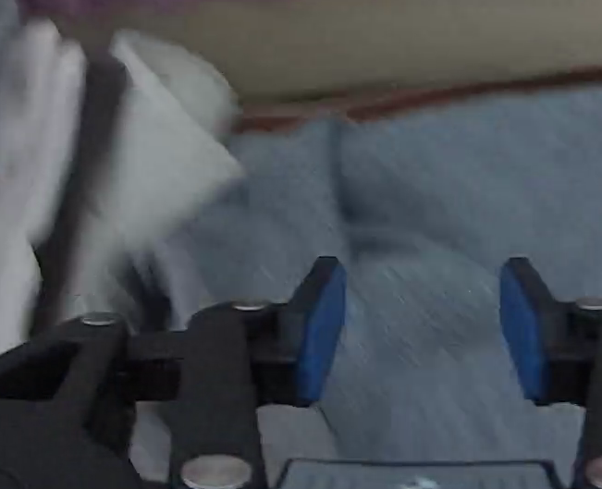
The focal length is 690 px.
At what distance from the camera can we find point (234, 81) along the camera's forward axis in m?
0.384

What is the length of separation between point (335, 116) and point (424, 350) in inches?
6.36

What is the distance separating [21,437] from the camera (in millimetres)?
73

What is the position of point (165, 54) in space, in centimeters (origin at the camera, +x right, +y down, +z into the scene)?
(-7.4, -9.9, 35.8)

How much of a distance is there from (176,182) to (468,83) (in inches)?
6.43

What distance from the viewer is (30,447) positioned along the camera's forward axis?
0.071m

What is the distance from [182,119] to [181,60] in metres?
0.043

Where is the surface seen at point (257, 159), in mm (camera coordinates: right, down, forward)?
(-23, -44, 362)

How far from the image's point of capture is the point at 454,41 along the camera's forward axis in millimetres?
341

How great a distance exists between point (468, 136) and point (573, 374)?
25.1cm

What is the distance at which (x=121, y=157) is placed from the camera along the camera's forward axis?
1.016 feet

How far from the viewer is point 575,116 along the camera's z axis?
1.057 feet

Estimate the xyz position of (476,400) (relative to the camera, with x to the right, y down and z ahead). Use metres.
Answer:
(0.060, 0.056, 0.237)

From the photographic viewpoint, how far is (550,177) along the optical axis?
0.302m

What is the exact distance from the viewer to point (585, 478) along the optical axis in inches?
2.47

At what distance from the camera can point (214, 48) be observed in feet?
1.216

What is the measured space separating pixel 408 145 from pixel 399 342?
0.121m

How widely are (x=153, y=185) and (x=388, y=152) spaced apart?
0.118 metres
